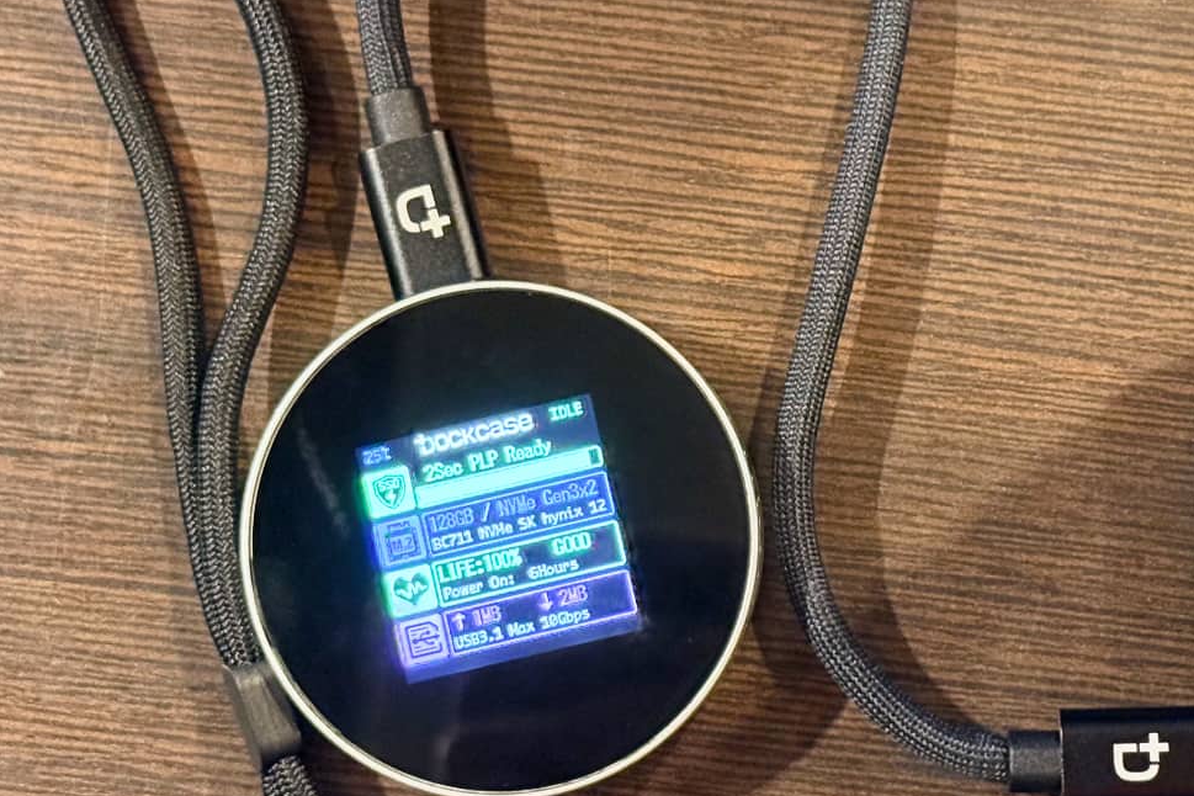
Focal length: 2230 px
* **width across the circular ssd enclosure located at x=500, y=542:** 6.1 cm
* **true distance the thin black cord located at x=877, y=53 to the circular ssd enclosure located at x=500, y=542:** 7.5 cm
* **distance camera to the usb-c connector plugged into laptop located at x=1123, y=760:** 26.6 cm
